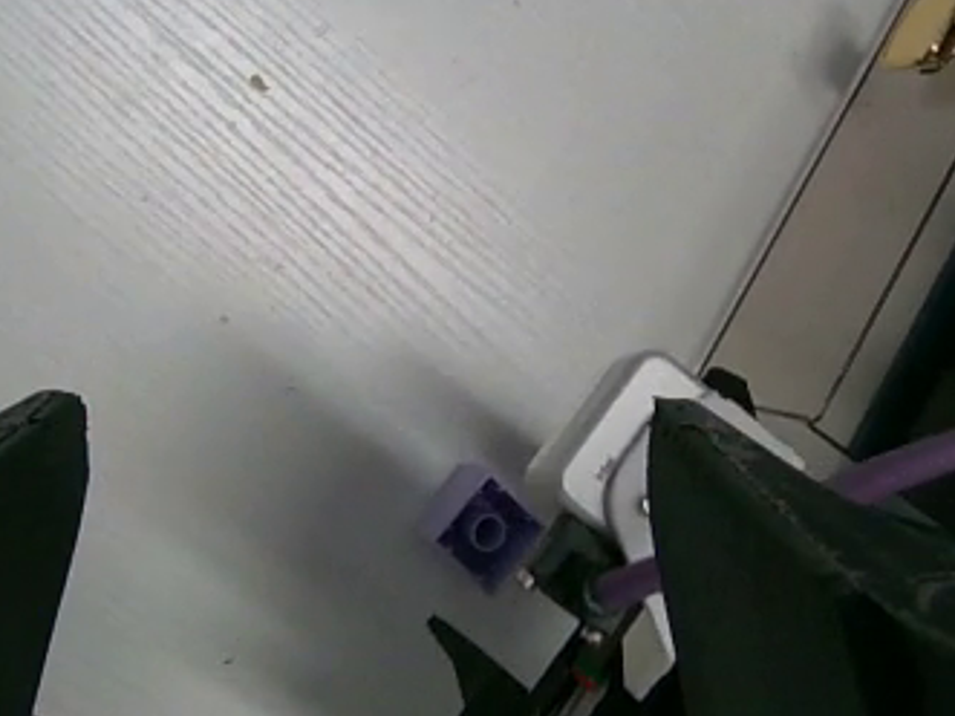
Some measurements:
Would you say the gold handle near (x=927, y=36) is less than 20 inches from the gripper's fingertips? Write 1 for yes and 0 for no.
1
